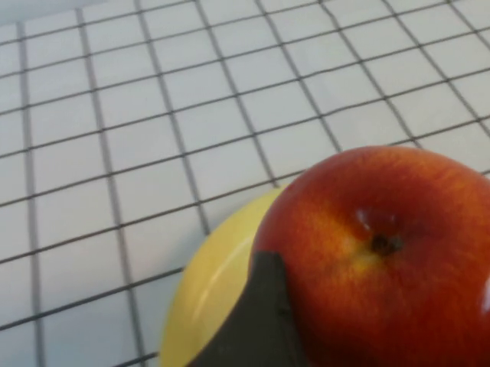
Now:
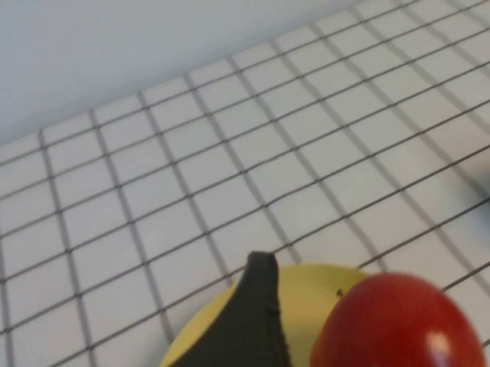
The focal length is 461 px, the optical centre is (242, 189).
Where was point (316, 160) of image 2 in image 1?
[381, 74]
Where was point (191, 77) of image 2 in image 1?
out of view
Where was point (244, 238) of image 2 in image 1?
[288, 147]
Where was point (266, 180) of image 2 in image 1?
[319, 88]
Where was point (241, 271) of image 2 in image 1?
[280, 182]
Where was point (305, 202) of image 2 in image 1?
[362, 118]
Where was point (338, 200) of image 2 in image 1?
[401, 121]
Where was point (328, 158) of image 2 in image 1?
[394, 74]
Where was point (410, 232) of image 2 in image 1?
[480, 166]
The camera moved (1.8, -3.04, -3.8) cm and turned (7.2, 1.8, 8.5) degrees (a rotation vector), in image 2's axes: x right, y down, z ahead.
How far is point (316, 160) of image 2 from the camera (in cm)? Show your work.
Same point in image 1: (381, 74)
Lens distortion: small
Corrected for the turn = (381, 74) rotated by (-7.2, -1.8, -8.5) degrees = (348, 117)
Shift in y = 117 - 160 = -43 px
Pixels from centre = 117 - 189 = -72 px
Depth = (focal length × move down - pixels from centre × move ahead) / shift = (461 × (-3.04) - (-72) × (-3.8)) / (-43) = (-1401.44 - 273.6) / (-43) = -1675.04 / (-43) = 39.0 cm
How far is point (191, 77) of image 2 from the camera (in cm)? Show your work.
Same point in image 1: out of view, so can't triangulate
Estimated depth ≈ 49.0 cm
